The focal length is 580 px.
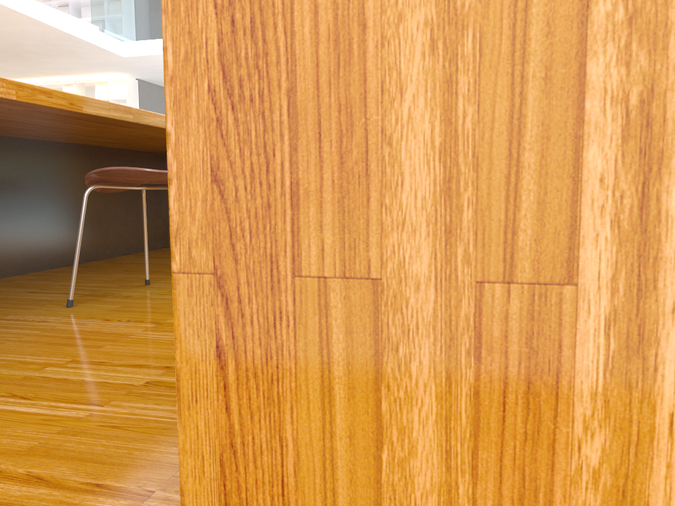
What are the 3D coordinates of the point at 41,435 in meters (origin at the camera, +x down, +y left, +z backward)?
(0.25, 0.41, -0.81)

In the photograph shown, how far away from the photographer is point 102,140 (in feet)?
8.26

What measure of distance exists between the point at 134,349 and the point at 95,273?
4.31ft

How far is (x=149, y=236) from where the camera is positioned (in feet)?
10.8

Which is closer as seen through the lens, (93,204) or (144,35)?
(93,204)

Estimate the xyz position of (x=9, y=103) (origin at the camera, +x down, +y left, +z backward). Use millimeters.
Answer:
(-375, 825, -1470)

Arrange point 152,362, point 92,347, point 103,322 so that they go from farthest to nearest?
point 103,322
point 92,347
point 152,362

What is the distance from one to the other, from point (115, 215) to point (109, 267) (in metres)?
0.47

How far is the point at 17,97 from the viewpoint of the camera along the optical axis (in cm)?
143

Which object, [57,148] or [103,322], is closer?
[103,322]

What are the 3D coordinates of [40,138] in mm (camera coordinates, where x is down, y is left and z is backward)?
(-473, 1221, -2403)

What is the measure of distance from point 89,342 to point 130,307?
0.40 m

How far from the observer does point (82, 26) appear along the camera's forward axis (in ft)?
26.0

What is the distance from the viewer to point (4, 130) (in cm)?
211

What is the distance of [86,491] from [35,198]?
2117 millimetres

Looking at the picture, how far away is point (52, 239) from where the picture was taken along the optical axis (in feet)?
8.40

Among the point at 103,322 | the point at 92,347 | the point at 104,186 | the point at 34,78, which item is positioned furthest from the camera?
the point at 34,78

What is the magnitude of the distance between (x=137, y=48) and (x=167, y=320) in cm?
822

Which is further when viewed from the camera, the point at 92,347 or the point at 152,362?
the point at 92,347

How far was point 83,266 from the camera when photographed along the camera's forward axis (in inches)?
104

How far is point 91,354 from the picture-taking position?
1.21 m

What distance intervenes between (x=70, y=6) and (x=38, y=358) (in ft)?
35.9

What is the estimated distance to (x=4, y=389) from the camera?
1.00 meters
